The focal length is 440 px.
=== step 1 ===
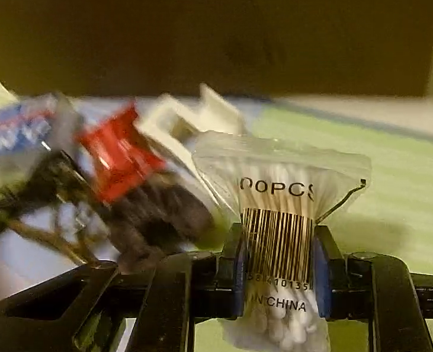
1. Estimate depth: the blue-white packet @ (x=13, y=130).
301mm.
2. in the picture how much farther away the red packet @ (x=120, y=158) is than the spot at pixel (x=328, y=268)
168mm.
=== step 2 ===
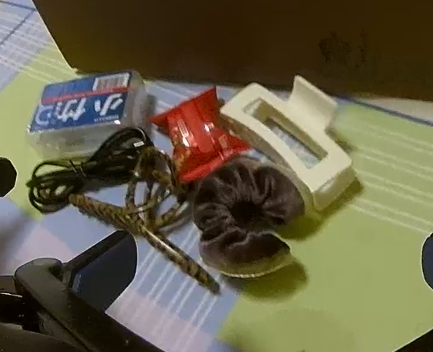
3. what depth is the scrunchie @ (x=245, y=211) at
224mm.
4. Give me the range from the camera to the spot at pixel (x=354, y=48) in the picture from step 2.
247mm.
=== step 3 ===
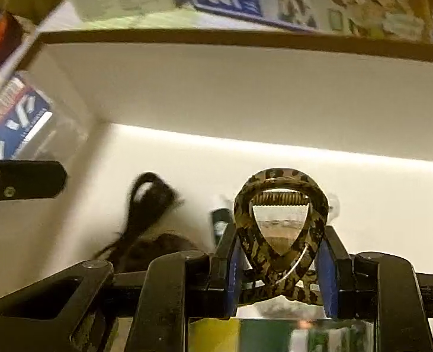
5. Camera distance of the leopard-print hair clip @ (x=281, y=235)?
134mm.
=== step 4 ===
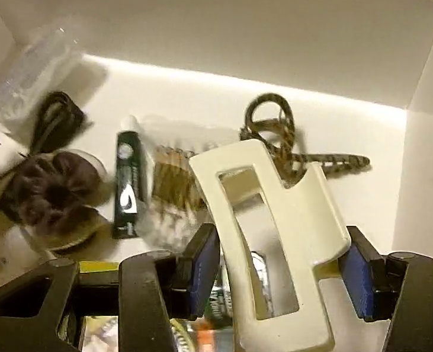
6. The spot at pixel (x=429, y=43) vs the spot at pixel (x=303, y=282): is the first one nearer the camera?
No.
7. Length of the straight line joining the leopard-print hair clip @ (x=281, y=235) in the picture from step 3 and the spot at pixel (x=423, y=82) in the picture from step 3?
161mm.
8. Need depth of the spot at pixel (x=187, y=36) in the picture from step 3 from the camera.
274mm.
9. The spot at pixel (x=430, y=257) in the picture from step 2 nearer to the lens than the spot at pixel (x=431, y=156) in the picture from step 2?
Yes.
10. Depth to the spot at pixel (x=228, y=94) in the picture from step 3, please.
311mm.
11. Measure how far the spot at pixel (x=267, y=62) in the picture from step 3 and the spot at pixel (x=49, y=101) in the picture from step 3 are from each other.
136mm.
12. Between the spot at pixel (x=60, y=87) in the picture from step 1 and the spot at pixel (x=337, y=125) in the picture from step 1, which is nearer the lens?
The spot at pixel (x=337, y=125) in the picture from step 1.
